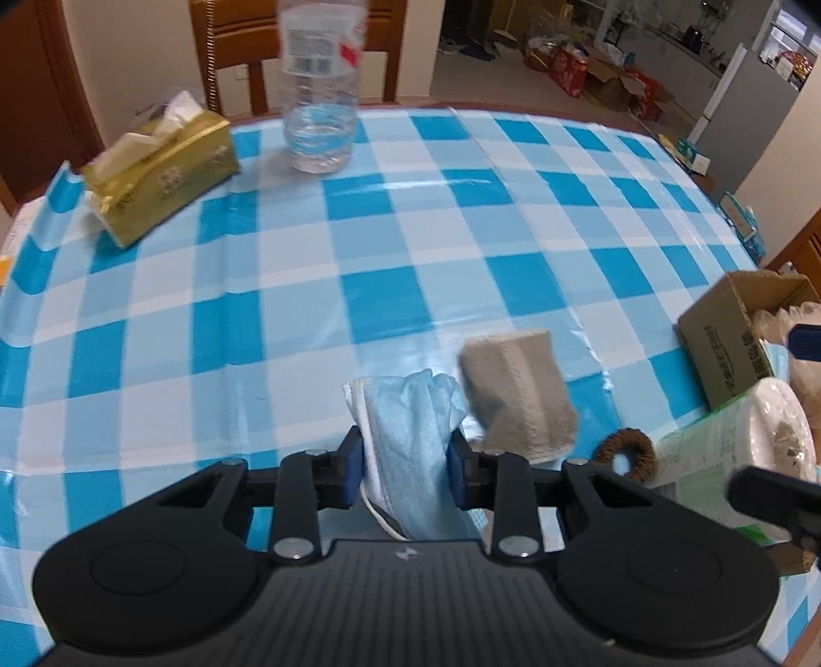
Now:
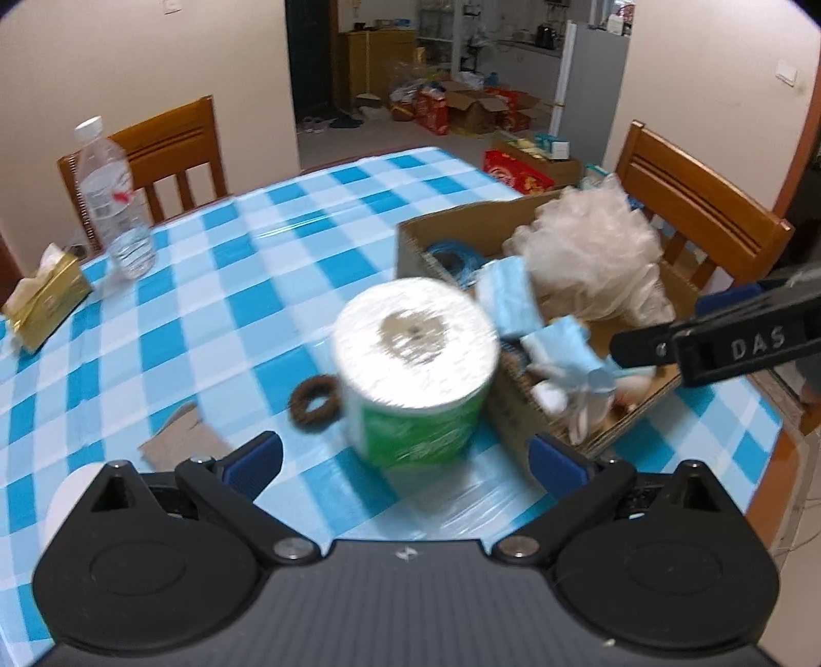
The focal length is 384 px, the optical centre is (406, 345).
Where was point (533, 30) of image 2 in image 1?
[683, 27]
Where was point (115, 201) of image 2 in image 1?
[340, 57]
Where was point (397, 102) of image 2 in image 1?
[534, 49]
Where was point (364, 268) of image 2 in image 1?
[641, 281]
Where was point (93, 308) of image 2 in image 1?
[241, 201]
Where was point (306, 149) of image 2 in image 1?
[439, 69]
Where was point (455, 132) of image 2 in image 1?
[587, 99]
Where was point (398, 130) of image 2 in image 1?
[529, 78]
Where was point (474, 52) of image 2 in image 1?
[620, 27]
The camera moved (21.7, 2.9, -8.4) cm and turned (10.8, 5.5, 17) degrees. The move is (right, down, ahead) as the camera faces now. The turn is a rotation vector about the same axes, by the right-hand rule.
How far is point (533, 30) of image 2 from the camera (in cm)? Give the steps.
In image 1: (683, 27)
Lens distortion: too large to triangulate
Depth ≈ 323.9 cm
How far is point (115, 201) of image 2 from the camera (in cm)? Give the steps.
In image 1: (340, 57)
Lens distortion: too large to triangulate
Depth ≈ 32.5 cm
